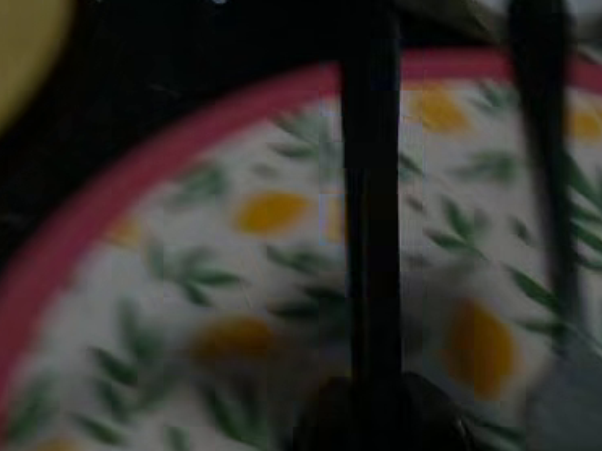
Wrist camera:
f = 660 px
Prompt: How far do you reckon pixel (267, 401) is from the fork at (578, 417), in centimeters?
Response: ~6.4 cm

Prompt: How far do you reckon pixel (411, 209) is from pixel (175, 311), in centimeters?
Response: ~6.2 cm

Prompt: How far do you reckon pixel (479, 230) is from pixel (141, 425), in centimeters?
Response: ~8.9 cm

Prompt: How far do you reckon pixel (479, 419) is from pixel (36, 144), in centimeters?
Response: ~16.2 cm

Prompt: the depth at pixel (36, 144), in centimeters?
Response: ~21.3 cm

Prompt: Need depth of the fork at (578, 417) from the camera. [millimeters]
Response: ~124 mm

